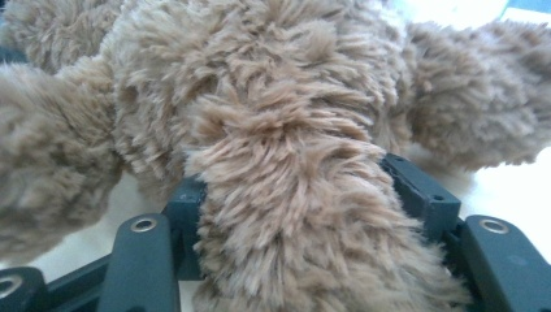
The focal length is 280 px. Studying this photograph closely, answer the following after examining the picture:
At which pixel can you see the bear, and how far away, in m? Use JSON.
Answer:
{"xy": [291, 215], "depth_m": 0.069}

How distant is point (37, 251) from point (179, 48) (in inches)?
3.31

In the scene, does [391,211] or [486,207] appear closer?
[391,211]

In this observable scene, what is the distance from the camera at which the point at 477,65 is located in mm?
102

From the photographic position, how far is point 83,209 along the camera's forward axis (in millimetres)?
99

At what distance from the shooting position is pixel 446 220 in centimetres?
7.2

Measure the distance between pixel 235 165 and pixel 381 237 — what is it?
0.133 feet

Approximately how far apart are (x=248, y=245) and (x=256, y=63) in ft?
0.163

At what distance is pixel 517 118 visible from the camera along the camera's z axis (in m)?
0.105

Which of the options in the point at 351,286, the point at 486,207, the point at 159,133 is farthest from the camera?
the point at 486,207

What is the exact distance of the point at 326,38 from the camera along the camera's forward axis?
81 mm

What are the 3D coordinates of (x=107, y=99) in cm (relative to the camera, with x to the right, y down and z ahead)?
(-6.4, -2.2, 10.8)

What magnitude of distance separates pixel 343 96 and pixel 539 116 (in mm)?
82

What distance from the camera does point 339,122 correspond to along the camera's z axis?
0.077m

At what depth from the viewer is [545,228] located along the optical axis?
0.466 feet

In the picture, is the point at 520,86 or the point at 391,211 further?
the point at 520,86

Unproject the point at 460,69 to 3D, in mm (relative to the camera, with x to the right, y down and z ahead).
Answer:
(70, -32, 105)

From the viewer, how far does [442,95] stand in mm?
114
